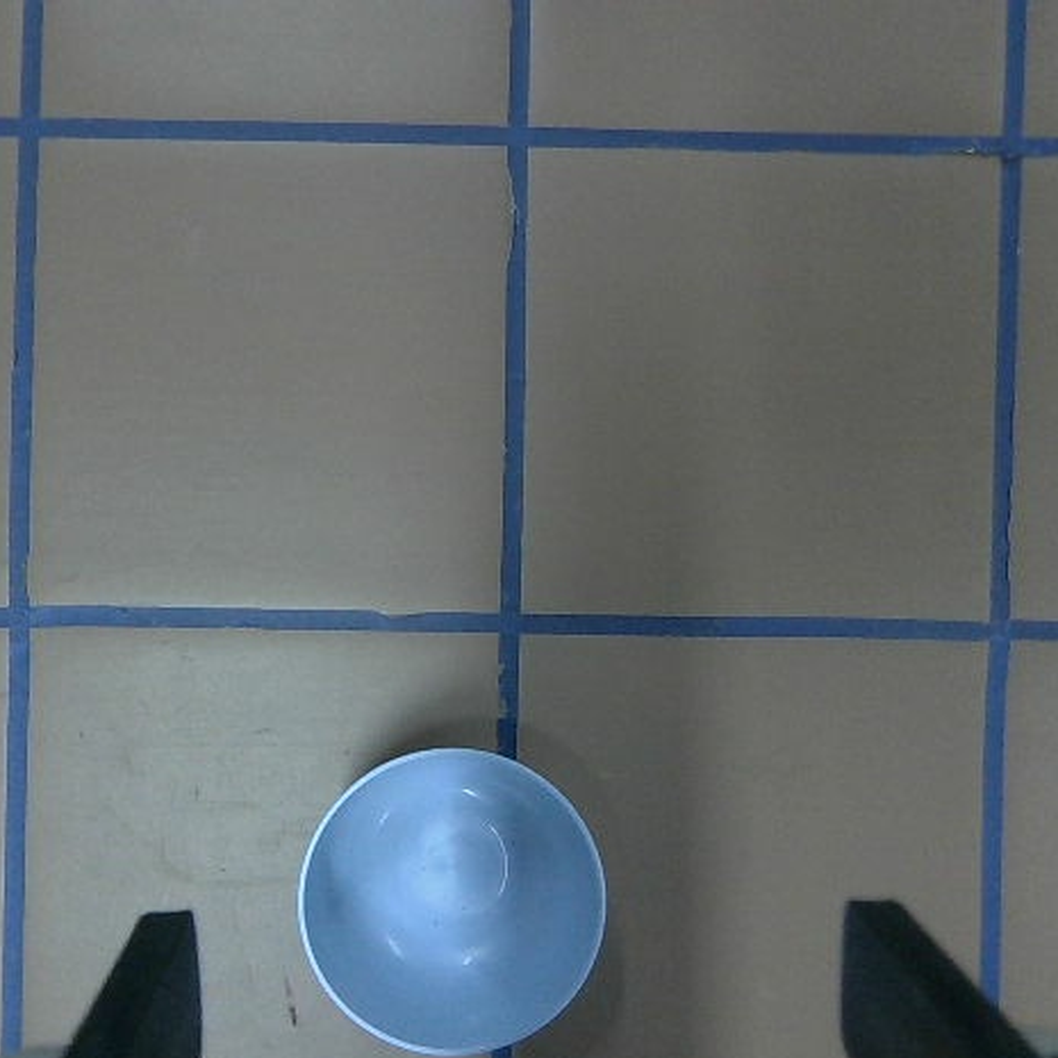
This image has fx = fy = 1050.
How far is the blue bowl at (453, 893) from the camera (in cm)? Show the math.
Real size: about 13.7 cm
Edges: (299, 902), (604, 902)
Size in pixels = 604 - 299 = 305 px
Distance = focal length * real size / size in pixels = 1050 * 13.7 / 305 = 47.2 cm
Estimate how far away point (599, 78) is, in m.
0.522
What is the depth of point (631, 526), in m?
0.520
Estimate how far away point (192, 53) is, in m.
0.523
